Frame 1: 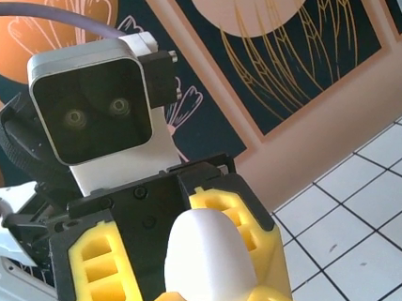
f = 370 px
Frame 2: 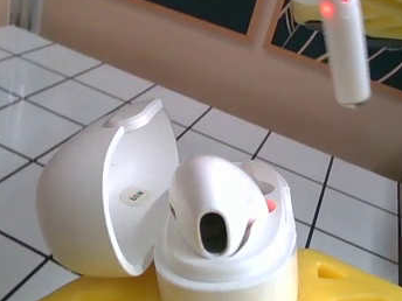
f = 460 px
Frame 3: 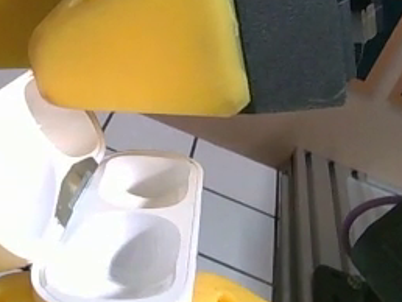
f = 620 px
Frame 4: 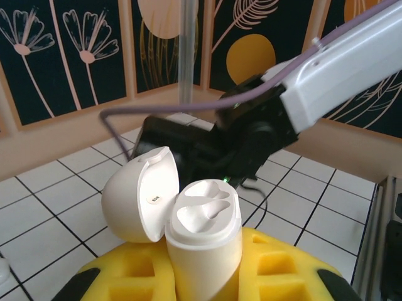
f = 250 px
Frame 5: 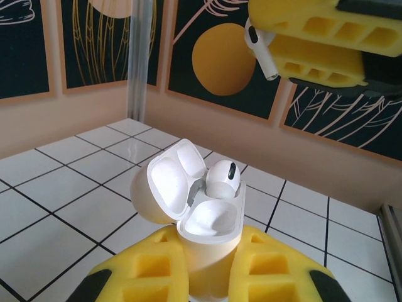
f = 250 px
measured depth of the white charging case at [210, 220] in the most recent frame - 8.6 cm
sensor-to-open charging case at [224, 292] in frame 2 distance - 6.1 cm
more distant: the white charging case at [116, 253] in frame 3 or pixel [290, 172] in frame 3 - Pixel [290, 172] in frame 3
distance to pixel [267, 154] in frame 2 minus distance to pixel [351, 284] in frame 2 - 56.9 cm
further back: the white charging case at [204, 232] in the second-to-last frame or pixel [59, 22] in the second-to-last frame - Pixel [59, 22] in the second-to-last frame
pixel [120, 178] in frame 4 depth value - 6.6 cm
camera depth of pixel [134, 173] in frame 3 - 11.3 cm
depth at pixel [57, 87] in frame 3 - 11.0 cm
